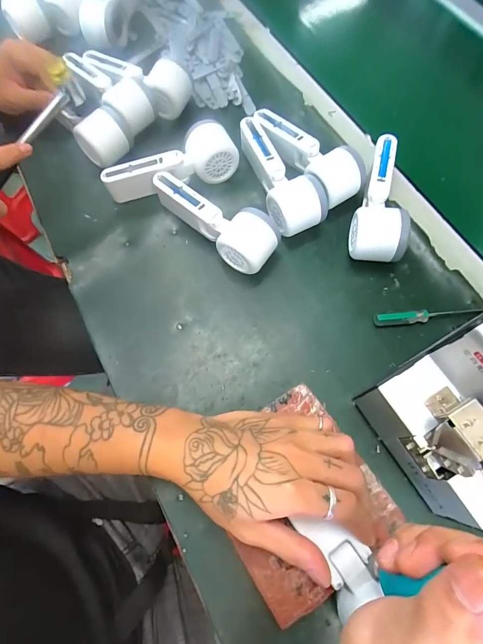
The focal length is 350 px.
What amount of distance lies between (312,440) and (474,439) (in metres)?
0.115

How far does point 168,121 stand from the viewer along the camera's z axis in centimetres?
52.5

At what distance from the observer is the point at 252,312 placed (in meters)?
0.409

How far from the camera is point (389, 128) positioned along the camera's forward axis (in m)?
1.740

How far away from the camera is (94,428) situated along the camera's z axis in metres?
0.284

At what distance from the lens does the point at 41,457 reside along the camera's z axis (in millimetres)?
287

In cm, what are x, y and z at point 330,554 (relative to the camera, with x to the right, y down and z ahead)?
(6.9, 17.9, 27.2)

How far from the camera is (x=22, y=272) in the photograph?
0.573 meters

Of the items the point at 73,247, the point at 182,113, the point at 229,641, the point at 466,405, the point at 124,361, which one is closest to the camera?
the point at 466,405

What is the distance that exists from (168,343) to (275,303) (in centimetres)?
13.2

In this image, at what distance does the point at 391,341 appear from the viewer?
39.1cm

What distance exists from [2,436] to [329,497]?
0.851 feet

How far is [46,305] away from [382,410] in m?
0.496

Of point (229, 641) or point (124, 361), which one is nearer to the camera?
point (229, 641)

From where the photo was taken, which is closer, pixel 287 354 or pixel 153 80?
pixel 287 354

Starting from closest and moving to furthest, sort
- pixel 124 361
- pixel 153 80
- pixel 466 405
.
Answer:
pixel 466 405, pixel 124 361, pixel 153 80

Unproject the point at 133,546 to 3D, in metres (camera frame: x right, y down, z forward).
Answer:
(-0.135, 0.281, 0.442)

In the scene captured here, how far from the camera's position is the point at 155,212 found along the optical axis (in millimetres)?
457

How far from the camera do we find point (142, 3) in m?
0.635

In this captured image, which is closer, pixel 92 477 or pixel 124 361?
pixel 124 361

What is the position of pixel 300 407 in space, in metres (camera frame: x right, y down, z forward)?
(0.054, 0.079, 0.325)

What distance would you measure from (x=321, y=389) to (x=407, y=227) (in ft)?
0.654

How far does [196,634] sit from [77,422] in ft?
1.139
